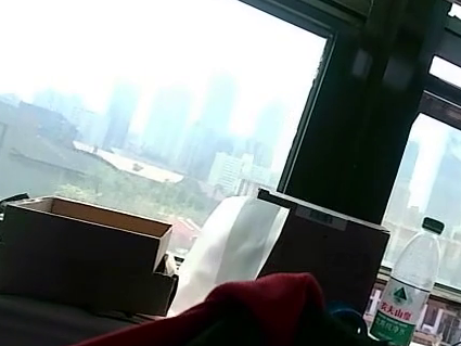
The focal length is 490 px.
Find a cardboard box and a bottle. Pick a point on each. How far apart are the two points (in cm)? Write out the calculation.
Cardboard box: pixel (78, 254), depth ~ 59.6 cm
Bottle: pixel (406, 286), depth ~ 78.9 cm
Gap across the image ~ 43.9 cm
Depth gap = 78.9 - 59.6 = 19.3 cm
Distance = sqrt(gap across the image**2 + depth gap**2) = sqrt(43.9**2 + 19.3**2) = 48.0 cm
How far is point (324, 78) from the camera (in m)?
0.85
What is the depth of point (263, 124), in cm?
97.0
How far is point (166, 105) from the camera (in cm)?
94.1
